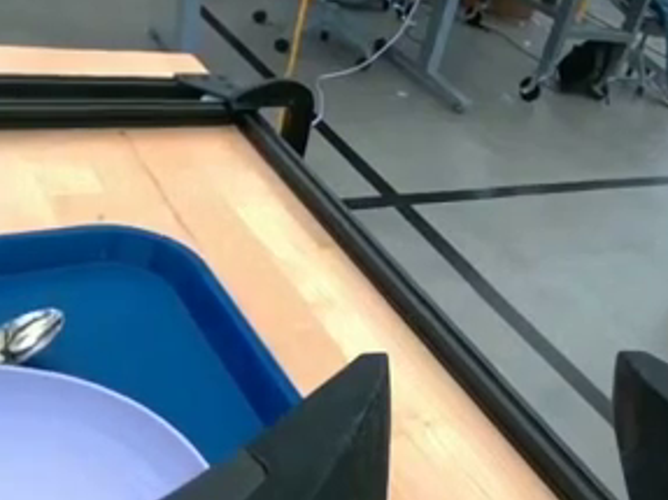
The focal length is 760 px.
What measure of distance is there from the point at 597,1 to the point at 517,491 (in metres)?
3.980

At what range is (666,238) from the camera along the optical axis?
9.063 ft

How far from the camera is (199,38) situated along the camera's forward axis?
333.3 centimetres

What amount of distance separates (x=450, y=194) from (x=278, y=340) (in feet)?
7.235

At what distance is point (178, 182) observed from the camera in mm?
664

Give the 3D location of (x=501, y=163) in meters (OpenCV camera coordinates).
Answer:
(0.686, -0.349, 2.996)

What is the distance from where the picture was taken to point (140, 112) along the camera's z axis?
0.722 meters

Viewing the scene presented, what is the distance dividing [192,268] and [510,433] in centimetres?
24.4

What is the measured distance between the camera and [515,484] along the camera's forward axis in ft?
1.480

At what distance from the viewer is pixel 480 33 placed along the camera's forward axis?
4.513 metres

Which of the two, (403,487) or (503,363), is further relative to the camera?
(503,363)

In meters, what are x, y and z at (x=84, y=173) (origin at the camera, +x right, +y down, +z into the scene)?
(-0.200, -0.063, 0.641)

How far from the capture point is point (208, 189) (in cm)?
66.4

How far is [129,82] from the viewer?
0.765 meters

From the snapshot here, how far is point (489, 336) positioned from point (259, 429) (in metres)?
1.643

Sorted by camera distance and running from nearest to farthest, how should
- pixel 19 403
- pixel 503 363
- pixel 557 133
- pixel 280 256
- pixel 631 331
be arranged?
pixel 19 403 < pixel 280 256 < pixel 503 363 < pixel 631 331 < pixel 557 133

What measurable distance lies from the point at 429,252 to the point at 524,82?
5.681 feet

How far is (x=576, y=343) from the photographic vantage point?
2.079 meters

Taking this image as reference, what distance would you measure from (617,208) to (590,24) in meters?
1.246

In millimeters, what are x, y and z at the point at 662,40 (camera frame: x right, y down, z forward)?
(1899, -1214, 4139)

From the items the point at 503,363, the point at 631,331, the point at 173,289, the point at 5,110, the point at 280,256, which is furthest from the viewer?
the point at 631,331

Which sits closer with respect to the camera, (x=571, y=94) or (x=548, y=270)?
(x=548, y=270)

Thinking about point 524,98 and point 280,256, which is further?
point 524,98
